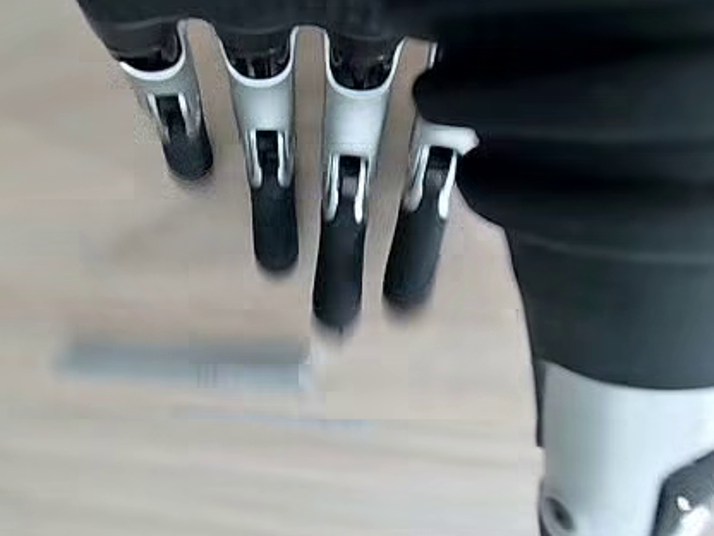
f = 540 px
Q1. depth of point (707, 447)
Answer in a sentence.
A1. In camera coordinates, point (707, 447) has a depth of 7.2 centimeters.

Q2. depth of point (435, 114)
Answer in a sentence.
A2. In camera coordinates, point (435, 114) has a depth of 7.2 centimeters.

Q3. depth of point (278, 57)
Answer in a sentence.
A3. In camera coordinates, point (278, 57) has a depth of 12.8 centimeters.

